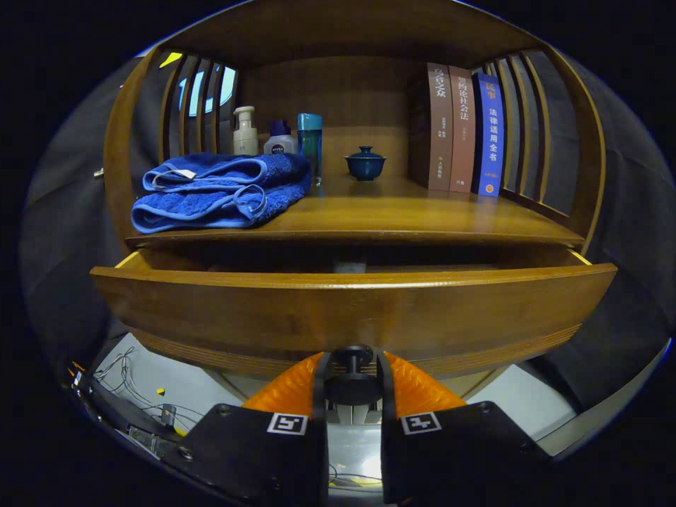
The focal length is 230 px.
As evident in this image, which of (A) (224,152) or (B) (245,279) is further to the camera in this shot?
(A) (224,152)

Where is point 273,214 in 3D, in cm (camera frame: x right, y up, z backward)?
(-5.6, 3.9, -19.3)

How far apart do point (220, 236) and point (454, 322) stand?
18.0cm

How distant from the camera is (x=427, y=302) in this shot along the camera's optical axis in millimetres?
109

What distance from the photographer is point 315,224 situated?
0.17 metres

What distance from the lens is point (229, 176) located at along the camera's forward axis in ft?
0.62

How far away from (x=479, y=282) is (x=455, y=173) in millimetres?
260

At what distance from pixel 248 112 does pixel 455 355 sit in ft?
1.52

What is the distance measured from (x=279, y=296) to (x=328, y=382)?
58 millimetres

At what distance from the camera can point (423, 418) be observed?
56 millimetres

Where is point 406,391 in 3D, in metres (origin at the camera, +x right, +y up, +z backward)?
(0.030, -0.073, -0.085)

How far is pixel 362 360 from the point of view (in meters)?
0.13

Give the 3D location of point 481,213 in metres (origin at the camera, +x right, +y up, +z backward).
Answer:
(0.146, 0.050, -0.202)

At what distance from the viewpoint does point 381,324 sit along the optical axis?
0.389 feet

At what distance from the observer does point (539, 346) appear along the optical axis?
0.12m

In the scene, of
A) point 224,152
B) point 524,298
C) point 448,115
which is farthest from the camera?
point 224,152

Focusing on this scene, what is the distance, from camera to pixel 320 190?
0.979 feet

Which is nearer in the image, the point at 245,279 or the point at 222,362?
the point at 245,279

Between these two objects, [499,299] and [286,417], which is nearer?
[286,417]

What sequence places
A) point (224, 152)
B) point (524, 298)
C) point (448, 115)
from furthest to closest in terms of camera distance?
point (224, 152), point (448, 115), point (524, 298)

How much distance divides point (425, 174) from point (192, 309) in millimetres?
345

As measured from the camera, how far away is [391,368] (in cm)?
10.8

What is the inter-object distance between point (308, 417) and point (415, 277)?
89 millimetres
